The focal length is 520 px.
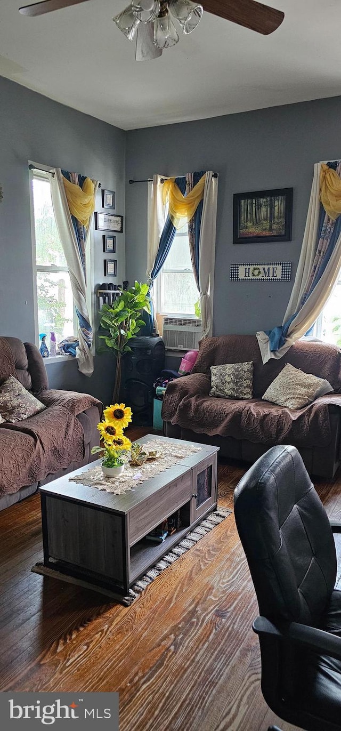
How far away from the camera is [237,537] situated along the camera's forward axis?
2996 millimetres

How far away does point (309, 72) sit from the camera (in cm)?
381

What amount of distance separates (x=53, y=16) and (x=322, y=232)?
2.53 metres

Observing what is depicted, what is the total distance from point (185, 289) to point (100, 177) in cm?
138

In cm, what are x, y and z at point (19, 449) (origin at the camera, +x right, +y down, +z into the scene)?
(-93, 52, 321)

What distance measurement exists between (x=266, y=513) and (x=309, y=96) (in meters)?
4.01

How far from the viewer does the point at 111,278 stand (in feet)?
17.7

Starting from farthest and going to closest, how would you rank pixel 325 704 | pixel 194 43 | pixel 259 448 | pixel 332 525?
1. pixel 259 448
2. pixel 194 43
3. pixel 332 525
4. pixel 325 704

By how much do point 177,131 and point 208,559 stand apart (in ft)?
13.3

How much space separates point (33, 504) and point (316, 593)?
89.9 inches

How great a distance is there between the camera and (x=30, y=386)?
13.5ft

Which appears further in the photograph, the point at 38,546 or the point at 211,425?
the point at 211,425

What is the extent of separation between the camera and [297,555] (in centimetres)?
153

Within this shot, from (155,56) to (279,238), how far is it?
2493mm

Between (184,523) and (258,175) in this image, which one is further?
(258,175)

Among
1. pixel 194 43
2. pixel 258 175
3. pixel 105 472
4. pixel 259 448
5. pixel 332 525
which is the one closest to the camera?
pixel 332 525

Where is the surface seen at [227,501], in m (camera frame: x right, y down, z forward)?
(0.38, 0.91, 3.47)

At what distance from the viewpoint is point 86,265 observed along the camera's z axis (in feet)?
16.5

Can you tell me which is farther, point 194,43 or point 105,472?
point 194,43

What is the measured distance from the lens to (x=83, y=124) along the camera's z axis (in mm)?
4809

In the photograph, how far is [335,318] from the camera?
4.59m

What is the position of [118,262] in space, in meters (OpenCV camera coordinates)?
(-0.56, -1.09, 5.48)

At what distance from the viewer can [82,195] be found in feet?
15.3
